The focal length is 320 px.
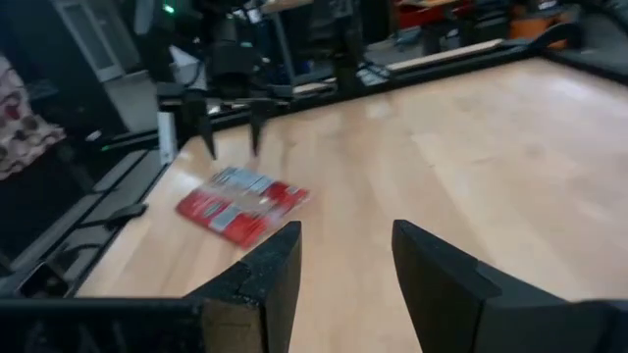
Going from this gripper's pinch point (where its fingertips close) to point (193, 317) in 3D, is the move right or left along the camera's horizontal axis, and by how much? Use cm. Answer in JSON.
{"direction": "left", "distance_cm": 2.4}

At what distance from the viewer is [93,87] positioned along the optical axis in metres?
2.759

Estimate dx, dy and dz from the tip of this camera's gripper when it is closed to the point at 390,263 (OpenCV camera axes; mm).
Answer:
(53, 55, 164)

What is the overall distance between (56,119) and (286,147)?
0.484 metres

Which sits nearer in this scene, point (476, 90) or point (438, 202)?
point (438, 202)

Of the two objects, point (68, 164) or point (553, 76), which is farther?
point (68, 164)

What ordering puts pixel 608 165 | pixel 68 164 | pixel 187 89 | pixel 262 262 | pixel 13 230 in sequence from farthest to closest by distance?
pixel 68 164 > pixel 13 230 > pixel 187 89 > pixel 608 165 > pixel 262 262

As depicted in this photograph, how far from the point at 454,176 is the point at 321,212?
154 millimetres

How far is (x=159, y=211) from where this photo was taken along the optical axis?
0.438 m

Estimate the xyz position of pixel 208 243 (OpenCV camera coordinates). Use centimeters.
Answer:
(-11.9, 7.3, 35.4)

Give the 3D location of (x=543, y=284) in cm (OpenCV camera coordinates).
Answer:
(16.3, 7.7, 22.7)

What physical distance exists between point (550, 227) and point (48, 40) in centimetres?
333.9

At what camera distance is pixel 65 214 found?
86.00 inches

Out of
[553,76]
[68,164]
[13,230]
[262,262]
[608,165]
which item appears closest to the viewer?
[262,262]

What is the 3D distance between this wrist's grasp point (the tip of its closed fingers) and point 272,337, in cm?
5.0

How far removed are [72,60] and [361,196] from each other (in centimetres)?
320.1

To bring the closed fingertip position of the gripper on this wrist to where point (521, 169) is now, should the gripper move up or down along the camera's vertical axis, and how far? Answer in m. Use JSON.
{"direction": "up", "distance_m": 0.028}

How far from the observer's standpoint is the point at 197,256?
0.339 meters

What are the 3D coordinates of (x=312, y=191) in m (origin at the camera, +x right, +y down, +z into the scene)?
(-0.004, 0.016, 0.393)

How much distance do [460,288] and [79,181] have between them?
9.567ft

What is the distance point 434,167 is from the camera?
377 millimetres

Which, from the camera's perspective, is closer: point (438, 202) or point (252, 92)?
point (438, 202)

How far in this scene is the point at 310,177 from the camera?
16.57 inches

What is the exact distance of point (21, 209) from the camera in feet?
6.270

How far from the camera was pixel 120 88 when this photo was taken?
12.654ft

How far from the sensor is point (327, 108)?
61.9 centimetres

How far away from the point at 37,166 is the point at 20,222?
1.273 ft
